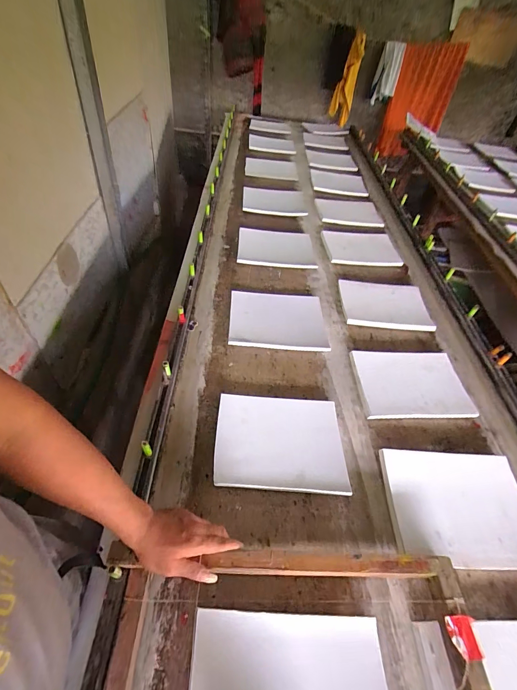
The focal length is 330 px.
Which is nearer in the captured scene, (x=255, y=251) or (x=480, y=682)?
(x=480, y=682)

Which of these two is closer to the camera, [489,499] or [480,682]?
[480,682]

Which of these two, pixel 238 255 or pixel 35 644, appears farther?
pixel 238 255

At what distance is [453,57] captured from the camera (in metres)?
1.90

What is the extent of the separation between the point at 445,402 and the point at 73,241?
3.485ft

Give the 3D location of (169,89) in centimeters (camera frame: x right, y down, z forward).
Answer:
(-47.9, -137.2, 177.1)

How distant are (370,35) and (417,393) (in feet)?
6.27

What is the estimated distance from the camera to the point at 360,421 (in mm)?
741

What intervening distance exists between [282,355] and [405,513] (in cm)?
42.5

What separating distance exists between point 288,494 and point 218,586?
0.607 ft

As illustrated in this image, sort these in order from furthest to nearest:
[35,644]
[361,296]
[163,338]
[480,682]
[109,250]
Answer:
[109,250] → [361,296] → [163,338] → [480,682] → [35,644]

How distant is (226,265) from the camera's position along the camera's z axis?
1052 millimetres

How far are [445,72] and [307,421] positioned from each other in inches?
94.80

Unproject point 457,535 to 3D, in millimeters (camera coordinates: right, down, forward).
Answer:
(356, 340, 587)

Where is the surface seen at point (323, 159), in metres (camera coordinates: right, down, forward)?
(0.323, -0.913, 1.624)

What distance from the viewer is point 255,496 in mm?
615

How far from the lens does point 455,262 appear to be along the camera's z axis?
1.82 m

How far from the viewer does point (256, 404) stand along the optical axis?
0.74 metres

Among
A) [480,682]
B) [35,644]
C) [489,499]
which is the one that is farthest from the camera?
[489,499]

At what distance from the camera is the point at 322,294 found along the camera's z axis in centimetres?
101.4

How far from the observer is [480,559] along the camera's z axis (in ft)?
1.87

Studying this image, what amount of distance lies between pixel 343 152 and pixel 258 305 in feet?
4.30

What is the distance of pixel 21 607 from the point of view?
0.29 meters
